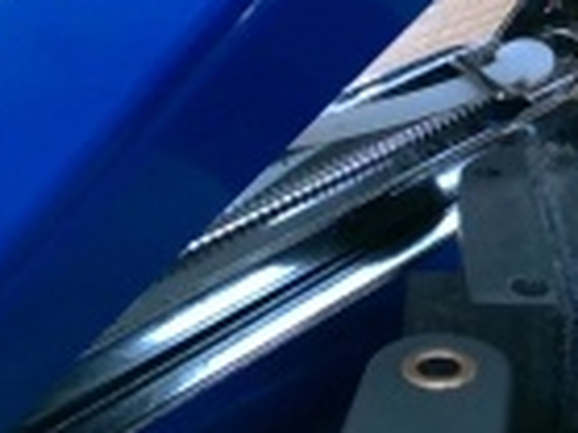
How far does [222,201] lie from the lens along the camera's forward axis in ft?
0.260

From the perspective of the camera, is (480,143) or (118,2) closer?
(118,2)

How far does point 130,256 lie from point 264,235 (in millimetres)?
18

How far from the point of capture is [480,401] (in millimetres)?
64

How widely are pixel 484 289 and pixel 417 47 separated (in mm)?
108

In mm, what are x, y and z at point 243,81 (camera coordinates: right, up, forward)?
(-3, 11, 74)

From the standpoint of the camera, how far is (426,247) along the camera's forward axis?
94mm

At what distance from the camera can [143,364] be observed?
0.301 feet

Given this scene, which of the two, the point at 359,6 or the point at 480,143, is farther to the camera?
the point at 480,143

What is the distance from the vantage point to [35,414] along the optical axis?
8.8cm

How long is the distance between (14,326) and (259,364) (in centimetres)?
2.2

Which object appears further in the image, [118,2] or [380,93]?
[380,93]

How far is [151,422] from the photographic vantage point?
8.6 centimetres

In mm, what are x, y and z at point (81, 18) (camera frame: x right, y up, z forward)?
(-17, 17, 78)

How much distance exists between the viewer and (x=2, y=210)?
0.251 feet

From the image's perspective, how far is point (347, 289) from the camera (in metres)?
0.091

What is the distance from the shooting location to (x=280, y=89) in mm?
76

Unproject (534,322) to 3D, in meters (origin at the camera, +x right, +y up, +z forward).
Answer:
(0.020, -0.009, 0.072)

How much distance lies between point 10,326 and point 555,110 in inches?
2.52
